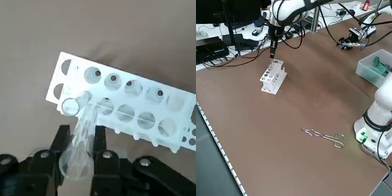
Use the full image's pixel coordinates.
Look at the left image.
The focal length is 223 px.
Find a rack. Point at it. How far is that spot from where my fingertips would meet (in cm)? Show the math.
Where the fingertips would meet: pixel (83, 137), depth ≈ 15.6 cm
Rack: pixel (134, 105), depth ≈ 28.8 cm
Ahead = object depth − fingertip depth = 28.8 − 15.6 = 13.2 cm
Right of the fingertips ≈ 6.0 cm
Down from the fingertips ≈ 0.1 cm
Straight-line distance = √(ahead² + right² + down²) = √(13.2² + 6.0² + 0.1²) = 14.5 cm
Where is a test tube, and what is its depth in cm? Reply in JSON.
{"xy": [78, 140], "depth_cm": 13.3}
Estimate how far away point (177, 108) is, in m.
0.287
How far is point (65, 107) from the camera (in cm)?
29.0
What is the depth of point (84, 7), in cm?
39.3
